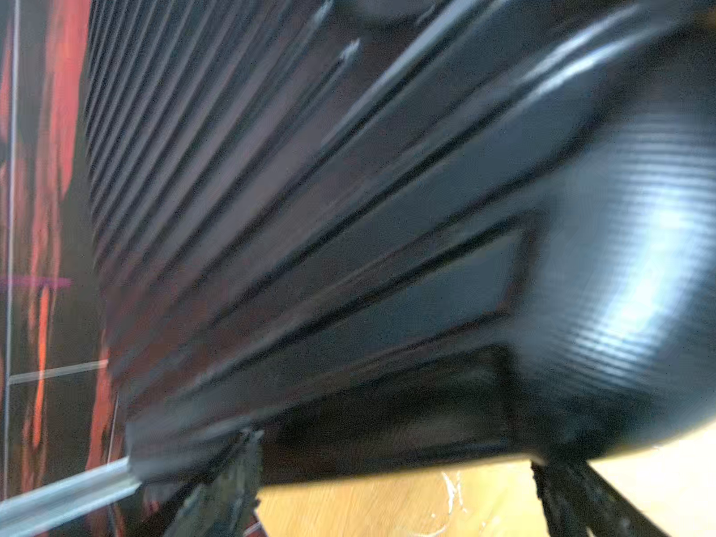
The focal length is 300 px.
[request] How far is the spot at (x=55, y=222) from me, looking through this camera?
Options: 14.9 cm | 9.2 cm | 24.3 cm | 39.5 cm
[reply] 39.5 cm
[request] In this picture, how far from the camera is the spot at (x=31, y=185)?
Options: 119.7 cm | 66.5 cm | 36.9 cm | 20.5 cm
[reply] 36.9 cm
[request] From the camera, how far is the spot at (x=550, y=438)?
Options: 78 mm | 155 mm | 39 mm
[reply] 78 mm
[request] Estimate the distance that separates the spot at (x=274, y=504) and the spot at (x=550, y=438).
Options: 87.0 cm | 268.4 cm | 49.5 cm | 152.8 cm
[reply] 49.5 cm
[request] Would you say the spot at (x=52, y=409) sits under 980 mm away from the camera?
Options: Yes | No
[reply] Yes
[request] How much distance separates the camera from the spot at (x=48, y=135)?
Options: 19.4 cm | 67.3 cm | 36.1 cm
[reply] 36.1 cm
